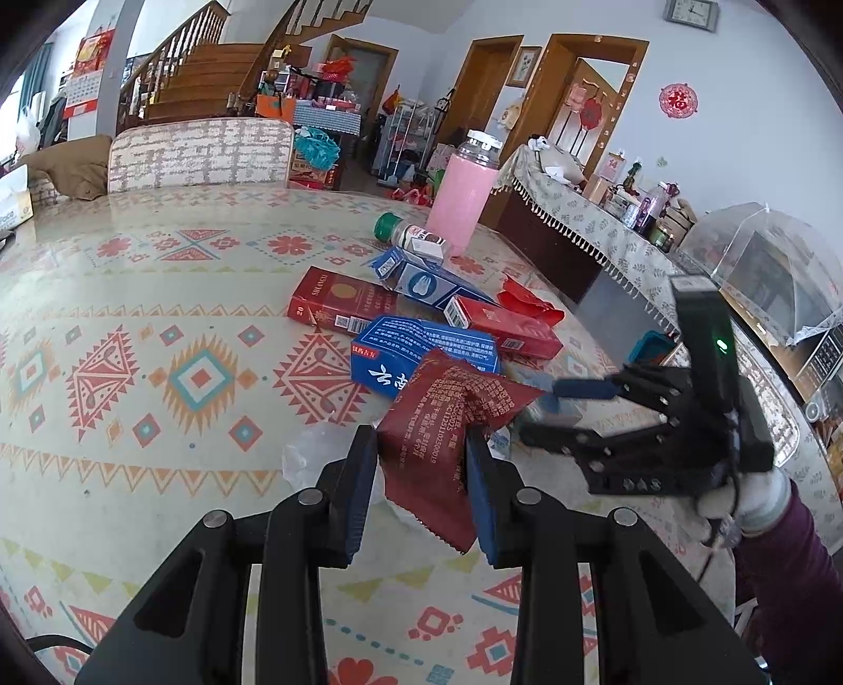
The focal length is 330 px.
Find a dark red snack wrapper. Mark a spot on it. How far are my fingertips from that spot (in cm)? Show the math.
Where the fingertips would meet: at (419, 435), depth ≈ 13.1 cm
Dark red snack wrapper: at (448, 421), depth ≈ 11.5 cm
Ahead = object depth - fingertip depth = 11.5 - 13.1 = -1.6 cm
Right of the fingertips ≈ 1.0 cm
Down from the fingertips ≈ -0.9 cm
Straight-line distance = √(ahead² + right² + down²) = √((-1.6)² + 1.0² + (-0.9)²) = 2.1 cm
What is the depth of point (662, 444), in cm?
13.7
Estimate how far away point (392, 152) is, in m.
3.319
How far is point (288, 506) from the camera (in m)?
0.071
